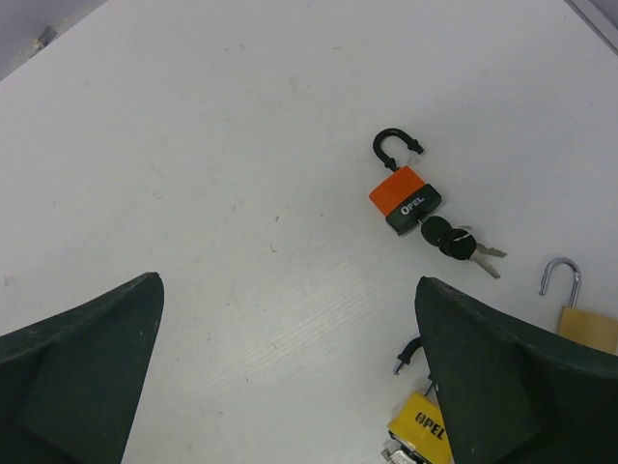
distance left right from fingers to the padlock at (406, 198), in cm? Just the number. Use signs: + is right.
+9
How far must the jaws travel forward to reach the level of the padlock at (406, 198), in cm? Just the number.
16
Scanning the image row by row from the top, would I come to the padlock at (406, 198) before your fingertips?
yes
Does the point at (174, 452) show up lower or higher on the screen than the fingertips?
lower
